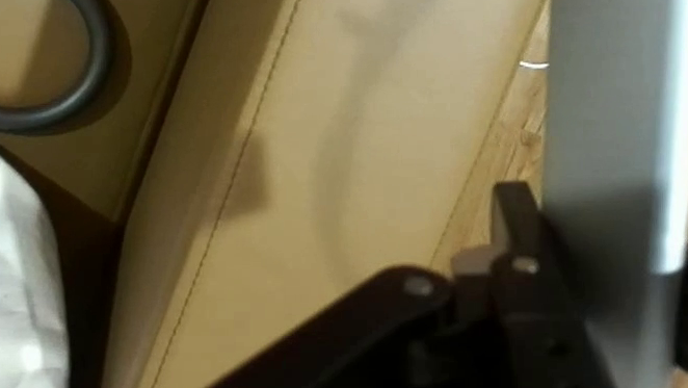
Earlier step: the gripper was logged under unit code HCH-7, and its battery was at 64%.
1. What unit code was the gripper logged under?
HCH-7
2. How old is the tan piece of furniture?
I can't tell its age from the photo.
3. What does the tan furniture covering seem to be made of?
Leather or imitation leather
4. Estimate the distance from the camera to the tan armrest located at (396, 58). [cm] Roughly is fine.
29 centimetres
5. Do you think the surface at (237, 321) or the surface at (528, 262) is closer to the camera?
The surface at (528, 262)
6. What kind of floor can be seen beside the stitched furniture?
A wood-look floor
